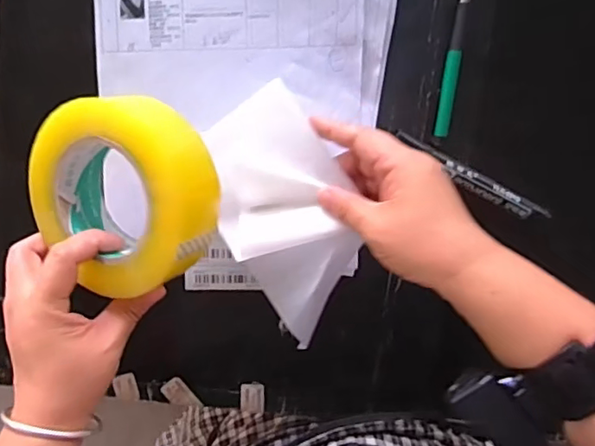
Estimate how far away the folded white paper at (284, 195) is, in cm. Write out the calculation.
Endpoints: (218, 120), (337, 284)
Physical span ≈ 15.3 cm
Apparent span = √((337 - 218)² + (284 - 120)²) = 203 px
Focal length ≈ 560 px
Depth = focal length × physical span / apparent span = 560 × 15.3 / 203 = 42.2 cm
